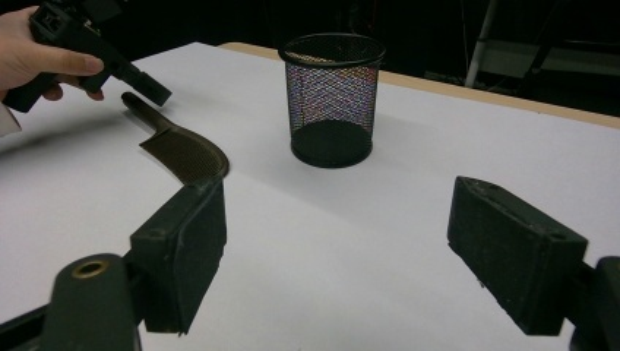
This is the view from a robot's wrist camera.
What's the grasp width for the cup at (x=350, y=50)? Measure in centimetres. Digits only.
7.5

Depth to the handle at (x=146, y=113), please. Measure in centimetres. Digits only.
36.9

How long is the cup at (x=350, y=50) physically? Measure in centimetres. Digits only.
12.6

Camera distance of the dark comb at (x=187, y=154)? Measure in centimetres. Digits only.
31.1

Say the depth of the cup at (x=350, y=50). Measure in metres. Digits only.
0.295

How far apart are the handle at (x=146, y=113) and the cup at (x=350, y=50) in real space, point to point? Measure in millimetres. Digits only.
243

